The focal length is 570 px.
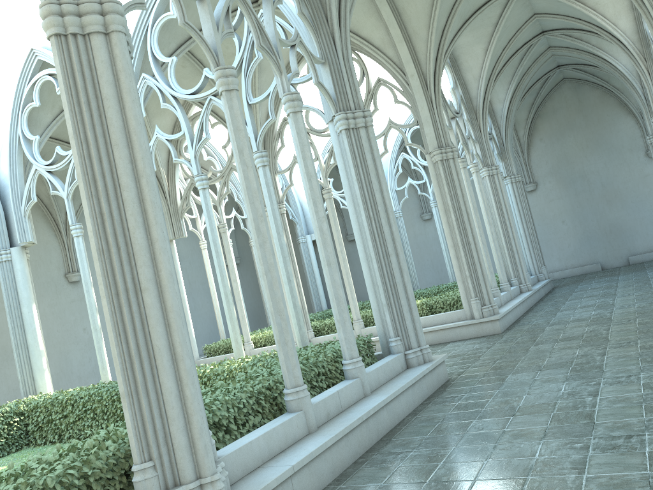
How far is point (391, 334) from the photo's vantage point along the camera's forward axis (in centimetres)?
782

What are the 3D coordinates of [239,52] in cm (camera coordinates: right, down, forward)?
(-141, -311, 915)

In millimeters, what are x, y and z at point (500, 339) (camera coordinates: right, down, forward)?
(3313, 1799, 10741)

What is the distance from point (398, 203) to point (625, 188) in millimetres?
8837

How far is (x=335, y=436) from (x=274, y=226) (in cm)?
444

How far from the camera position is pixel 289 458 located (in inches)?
185

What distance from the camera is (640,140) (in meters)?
21.6

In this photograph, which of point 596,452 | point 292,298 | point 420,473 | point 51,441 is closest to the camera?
point 596,452

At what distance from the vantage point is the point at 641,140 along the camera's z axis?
2159 cm

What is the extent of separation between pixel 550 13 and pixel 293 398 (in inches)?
562

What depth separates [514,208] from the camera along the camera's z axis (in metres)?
19.2

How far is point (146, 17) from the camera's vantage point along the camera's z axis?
32.8ft

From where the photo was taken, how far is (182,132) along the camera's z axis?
9.77 meters

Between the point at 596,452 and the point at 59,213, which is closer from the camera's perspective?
the point at 596,452

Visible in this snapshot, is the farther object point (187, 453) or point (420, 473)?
point (420, 473)

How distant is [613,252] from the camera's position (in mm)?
22176

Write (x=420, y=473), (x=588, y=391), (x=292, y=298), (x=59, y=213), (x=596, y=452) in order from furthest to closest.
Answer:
(x=59, y=213) > (x=292, y=298) > (x=588, y=391) > (x=420, y=473) > (x=596, y=452)

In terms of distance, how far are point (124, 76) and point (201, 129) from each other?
18.4 feet

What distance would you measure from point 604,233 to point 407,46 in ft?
47.0

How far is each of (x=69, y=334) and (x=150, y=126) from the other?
732cm

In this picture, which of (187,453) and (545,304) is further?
(545,304)

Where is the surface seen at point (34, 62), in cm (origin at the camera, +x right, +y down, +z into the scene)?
(-595, -373, 1153)

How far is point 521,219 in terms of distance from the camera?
19187 mm
